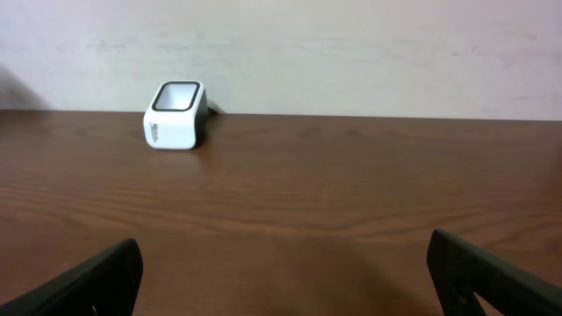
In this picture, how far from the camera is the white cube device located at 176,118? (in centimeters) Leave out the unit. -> 45.7
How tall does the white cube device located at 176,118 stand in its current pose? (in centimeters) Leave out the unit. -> 8.5
